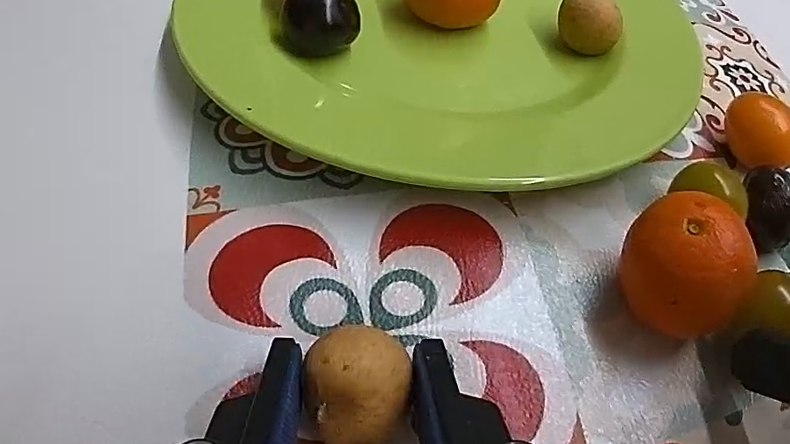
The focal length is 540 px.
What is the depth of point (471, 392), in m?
0.13
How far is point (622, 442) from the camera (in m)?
0.12
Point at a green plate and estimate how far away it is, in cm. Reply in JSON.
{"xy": [450, 138], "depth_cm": 15.4}
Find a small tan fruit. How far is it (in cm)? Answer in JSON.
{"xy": [357, 387], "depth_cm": 10.5}
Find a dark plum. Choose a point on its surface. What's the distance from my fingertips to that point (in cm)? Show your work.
Where the fingertips would meet: pixel (355, 357), depth ≈ 13.1 cm
Dark plum: pixel (321, 21), depth ≈ 17.7 cm
Ahead = object depth - fingertip depth = 17.7 - 13.1 = 4.6 cm
Right of the fingertips ≈ -1.2 cm
Down from the fingertips ≈ -10.2 cm
Total distance = √(ahead² + right² + down²) = √(4.6² + (-1.2)² + (-10.2)²) = 11.3 cm
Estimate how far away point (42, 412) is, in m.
0.12
